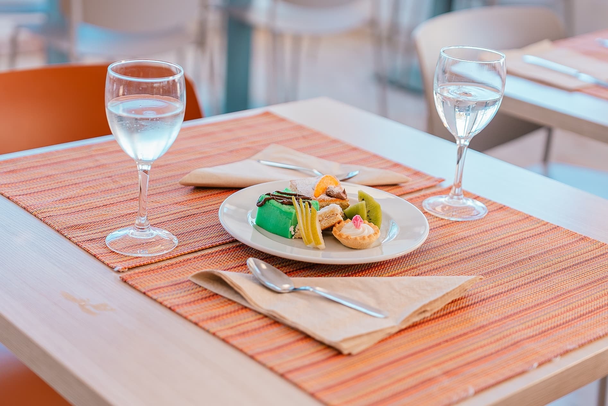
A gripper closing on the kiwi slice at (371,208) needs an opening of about 4.0 cm.
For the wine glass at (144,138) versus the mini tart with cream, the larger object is the wine glass.
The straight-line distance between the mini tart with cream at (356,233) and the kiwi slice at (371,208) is 5.5 cm.
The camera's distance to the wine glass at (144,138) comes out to 101.3 cm.
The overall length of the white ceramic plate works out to 19.7 cm.
